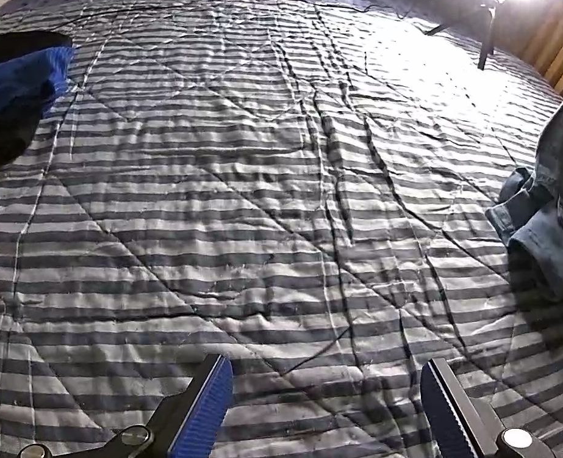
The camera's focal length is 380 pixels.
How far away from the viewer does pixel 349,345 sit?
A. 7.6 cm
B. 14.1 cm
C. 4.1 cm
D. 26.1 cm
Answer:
D
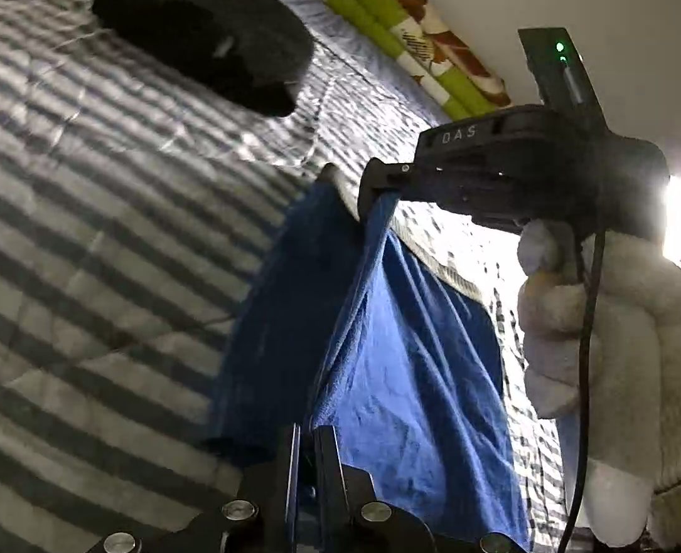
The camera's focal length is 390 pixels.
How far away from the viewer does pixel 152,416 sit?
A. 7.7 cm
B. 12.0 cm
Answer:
B
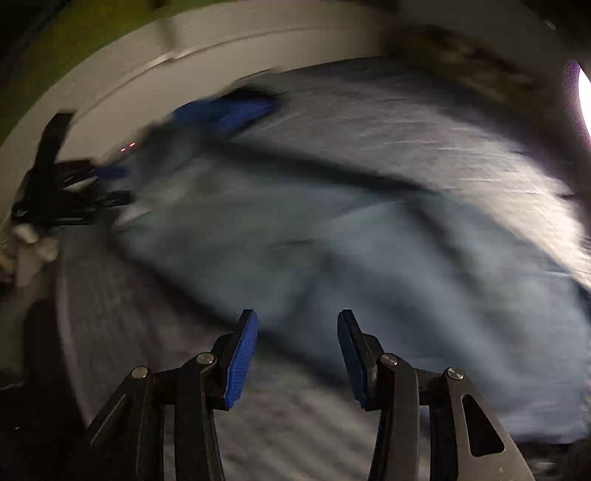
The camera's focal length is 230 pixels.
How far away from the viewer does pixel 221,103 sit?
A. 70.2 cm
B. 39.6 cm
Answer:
B
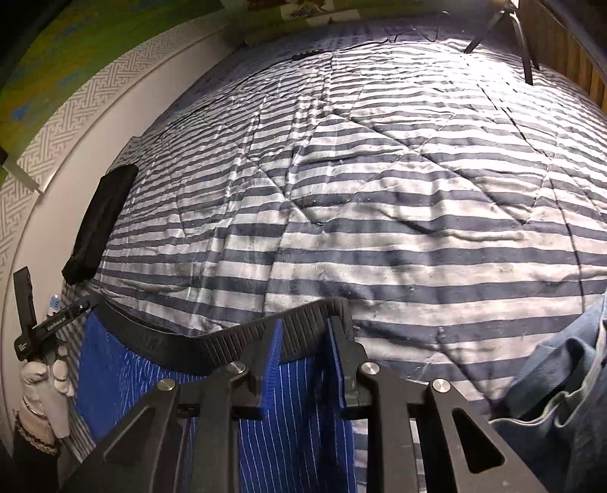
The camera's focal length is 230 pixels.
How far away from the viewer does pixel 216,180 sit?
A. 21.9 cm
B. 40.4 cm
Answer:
A
